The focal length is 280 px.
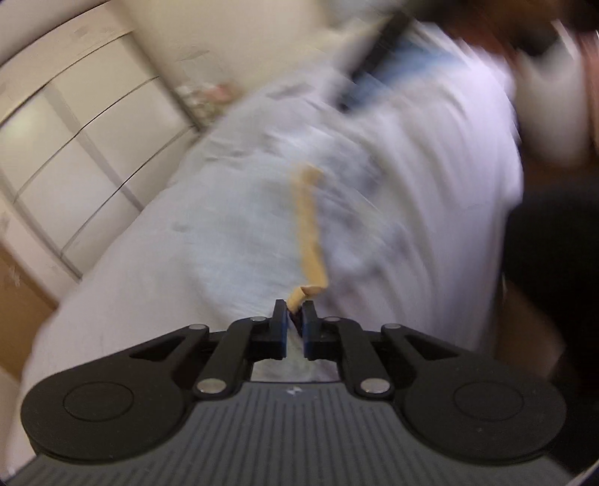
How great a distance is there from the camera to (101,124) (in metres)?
1.709

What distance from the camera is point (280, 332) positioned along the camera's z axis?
0.336ft

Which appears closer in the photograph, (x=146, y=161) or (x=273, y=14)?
(x=273, y=14)

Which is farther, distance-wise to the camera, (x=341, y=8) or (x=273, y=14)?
(x=273, y=14)

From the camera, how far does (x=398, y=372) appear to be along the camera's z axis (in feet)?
0.237

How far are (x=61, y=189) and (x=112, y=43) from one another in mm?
1430

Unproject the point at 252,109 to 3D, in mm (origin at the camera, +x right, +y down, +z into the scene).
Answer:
(-118, -350, 670)

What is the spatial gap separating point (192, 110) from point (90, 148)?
951 mm

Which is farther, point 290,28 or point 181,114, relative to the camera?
point 181,114

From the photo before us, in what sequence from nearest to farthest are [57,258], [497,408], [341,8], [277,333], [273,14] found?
1. [497,408]
2. [277,333]
3. [341,8]
4. [273,14]
5. [57,258]

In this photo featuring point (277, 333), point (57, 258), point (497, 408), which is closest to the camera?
point (497, 408)

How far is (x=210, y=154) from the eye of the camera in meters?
0.776

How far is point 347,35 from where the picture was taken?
2.889 feet

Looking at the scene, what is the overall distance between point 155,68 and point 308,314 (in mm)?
2757

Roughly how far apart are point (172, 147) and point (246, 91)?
83.2cm

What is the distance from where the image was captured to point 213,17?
138.9 cm

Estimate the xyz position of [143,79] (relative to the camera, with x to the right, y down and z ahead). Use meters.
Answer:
(-1.357, -1.442, 1.884)

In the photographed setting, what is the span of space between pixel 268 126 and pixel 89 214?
188.9cm

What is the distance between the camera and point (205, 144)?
850 mm

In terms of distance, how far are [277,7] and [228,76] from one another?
71.9cm

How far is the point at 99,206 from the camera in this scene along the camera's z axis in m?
1.747

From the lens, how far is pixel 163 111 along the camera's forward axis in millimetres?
2031

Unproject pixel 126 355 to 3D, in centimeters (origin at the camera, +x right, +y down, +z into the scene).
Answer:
(-5.0, 3.3, 6.6)
